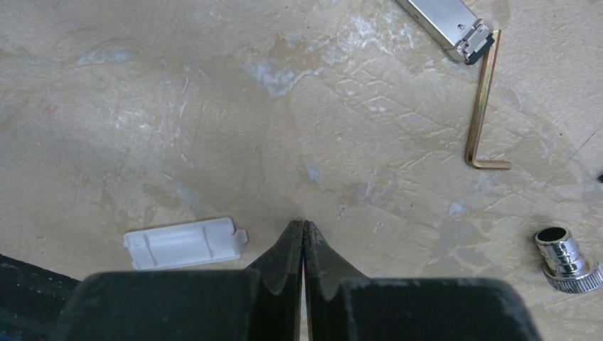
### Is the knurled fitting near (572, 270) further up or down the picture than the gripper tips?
In the picture, the knurled fitting near (572, 270) appears further down.

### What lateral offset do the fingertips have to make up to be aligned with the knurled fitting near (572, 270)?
The off-center distance of the knurled fitting near (572, 270) from the gripper centerline is 0.133 meters to the right.

